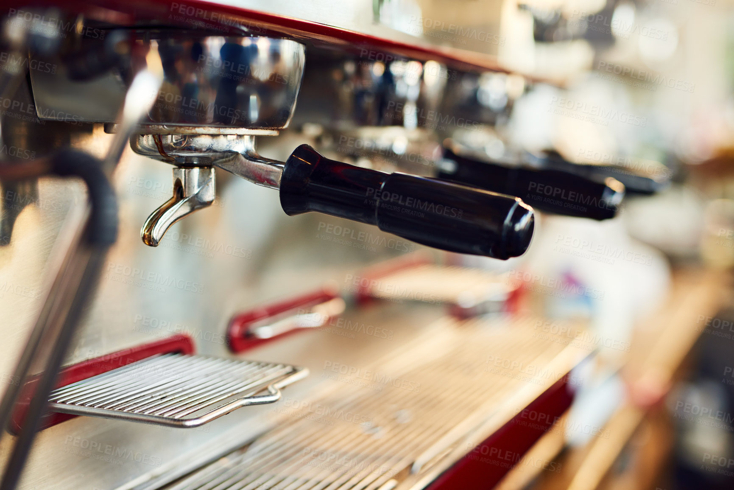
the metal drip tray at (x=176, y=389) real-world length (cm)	13.5
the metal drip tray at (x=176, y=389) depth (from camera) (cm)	43.7
